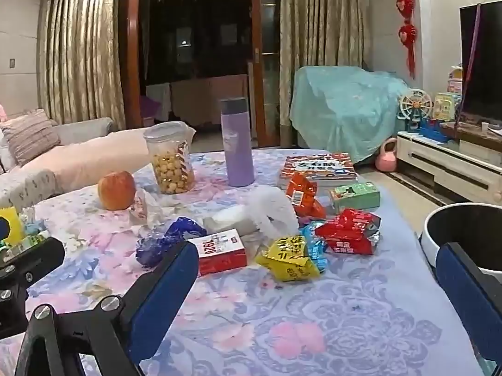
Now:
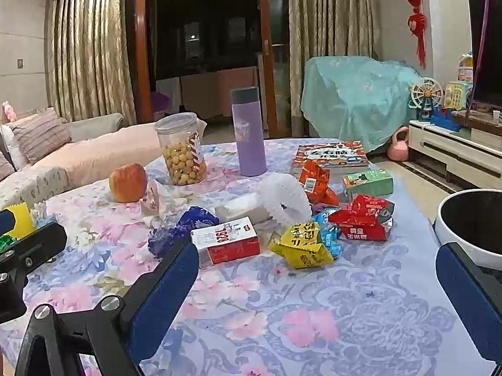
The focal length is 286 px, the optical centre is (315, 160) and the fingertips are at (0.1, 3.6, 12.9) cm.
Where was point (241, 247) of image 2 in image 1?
[228, 259]
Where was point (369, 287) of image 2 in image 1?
[356, 300]
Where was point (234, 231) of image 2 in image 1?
[222, 243]
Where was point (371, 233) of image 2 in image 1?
[357, 247]
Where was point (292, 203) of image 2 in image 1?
[279, 216]
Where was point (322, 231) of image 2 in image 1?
[309, 244]
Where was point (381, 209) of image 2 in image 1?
[368, 223]
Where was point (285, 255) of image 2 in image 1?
[271, 267]
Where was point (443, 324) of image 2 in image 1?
[429, 337]
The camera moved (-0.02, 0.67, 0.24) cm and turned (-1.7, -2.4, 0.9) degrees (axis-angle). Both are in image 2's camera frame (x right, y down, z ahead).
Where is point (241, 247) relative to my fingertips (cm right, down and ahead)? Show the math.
Same point in image 1: (228, 259)
Lens distortion: too large to triangulate
Depth ≈ 33.4 cm
Right of the camera ≈ -9.2 cm
Down from the camera ≈ 10.8 cm
From the fingertips = (right, down, depth) − fingertips = (-9.2, 10.8, 33.4) − (0.1, 3.6, 12.9) = (-9.3, 7.2, 20.5) cm
Between the fingers? no
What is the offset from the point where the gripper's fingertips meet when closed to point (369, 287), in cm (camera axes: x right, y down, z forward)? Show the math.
Same point in image 1: (356, 300)
Lens distortion: too large to triangulate
Depth ≈ 27.8 cm
Right of the camera ≈ 5.7 cm
Down from the camera ≈ 13.5 cm
From the fingertips = (right, down, depth) − fingertips = (5.7, 13.5, 27.8) − (0.1, 3.6, 12.9) = (5.6, 9.9, 14.9) cm
Between the fingers? no
